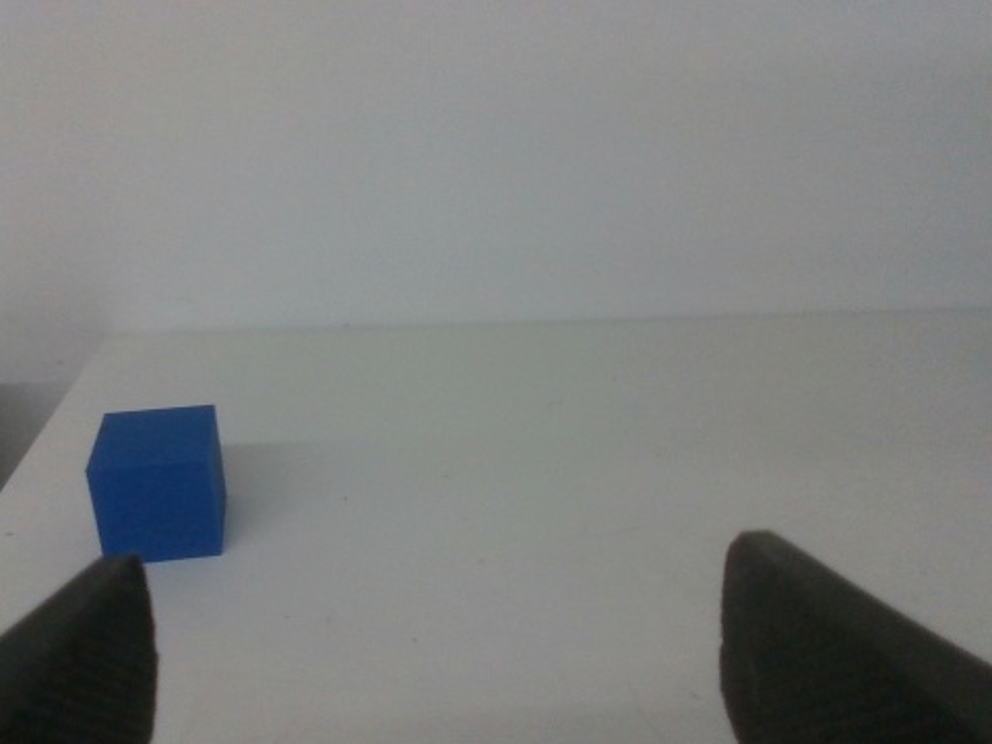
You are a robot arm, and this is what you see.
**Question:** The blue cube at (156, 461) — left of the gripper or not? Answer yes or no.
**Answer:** Yes

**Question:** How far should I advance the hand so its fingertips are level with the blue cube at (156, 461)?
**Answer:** ~0.257 metres

